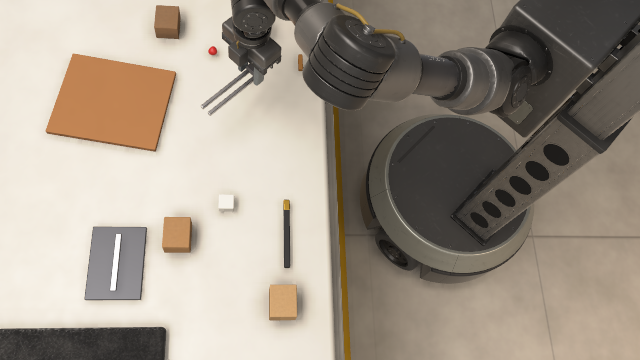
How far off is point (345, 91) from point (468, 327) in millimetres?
1398

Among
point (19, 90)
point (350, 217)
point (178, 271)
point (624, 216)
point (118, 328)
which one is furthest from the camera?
point (624, 216)

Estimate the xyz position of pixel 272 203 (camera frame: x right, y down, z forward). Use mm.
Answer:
(-96, 48, 1194)

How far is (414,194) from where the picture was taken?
1.823m

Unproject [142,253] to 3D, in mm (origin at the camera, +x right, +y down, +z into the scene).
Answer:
(-336, 139, 1114)

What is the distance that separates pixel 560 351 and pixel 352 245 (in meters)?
0.771

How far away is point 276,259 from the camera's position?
1.151m

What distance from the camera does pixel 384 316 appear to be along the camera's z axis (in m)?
1.923

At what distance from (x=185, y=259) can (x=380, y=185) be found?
0.855 m

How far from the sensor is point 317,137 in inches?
49.80

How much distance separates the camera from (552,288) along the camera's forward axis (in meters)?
2.036

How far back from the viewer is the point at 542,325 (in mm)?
1980

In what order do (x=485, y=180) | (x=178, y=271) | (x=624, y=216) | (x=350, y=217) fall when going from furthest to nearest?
(x=624, y=216) > (x=350, y=217) > (x=485, y=180) > (x=178, y=271)

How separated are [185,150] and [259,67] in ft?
0.856

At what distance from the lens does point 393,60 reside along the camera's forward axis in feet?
2.549

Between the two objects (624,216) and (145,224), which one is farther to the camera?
(624,216)

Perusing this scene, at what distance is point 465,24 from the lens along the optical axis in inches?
95.66

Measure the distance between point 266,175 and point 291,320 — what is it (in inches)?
11.78

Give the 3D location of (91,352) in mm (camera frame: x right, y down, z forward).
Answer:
(-398, 300, 1026)

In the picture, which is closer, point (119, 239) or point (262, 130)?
point (119, 239)

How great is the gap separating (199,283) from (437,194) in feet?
3.098

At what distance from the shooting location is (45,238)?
3.641 ft

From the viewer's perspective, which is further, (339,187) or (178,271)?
(339,187)
